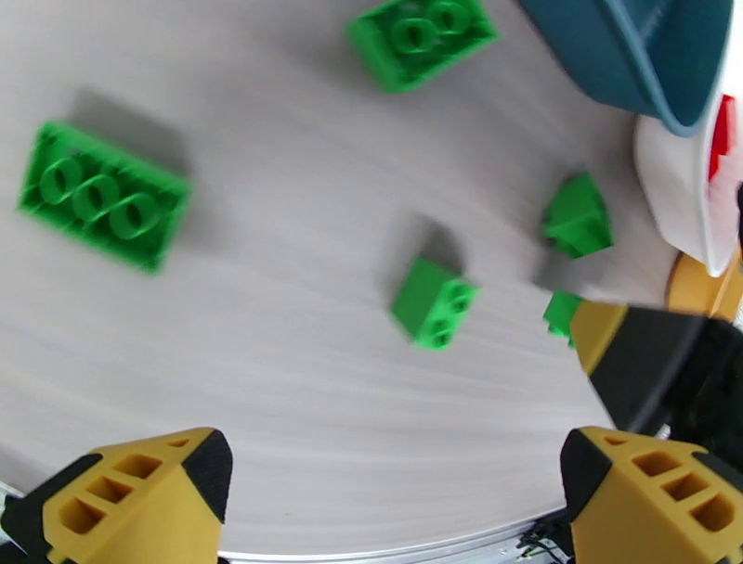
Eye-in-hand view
Input: A bar sliding in from the right side of the image would reach which one last, the green brick at column 104, row 197 or the small green lego at column 432, row 304?
Output: The green brick
Input: From the camera's view, which of left or right makes the statement 'the small green lego at column 432, row 304 lies to the ___ of the green brick at column 104, row 197' true?
Output: Right
Input: If you ran a tape measure from the lens to each object, which of the green brick at column 104, row 197 or the small green lego at column 432, row 304 would give the larger reading?
Output: The small green lego
Input: If the small green lego at column 432, row 304 were put where the green brick at column 104, row 197 is and the green brick at column 104, row 197 where the small green lego at column 432, row 304 is, would the green brick at column 104, row 197 be moving toward the camera?
Output: No
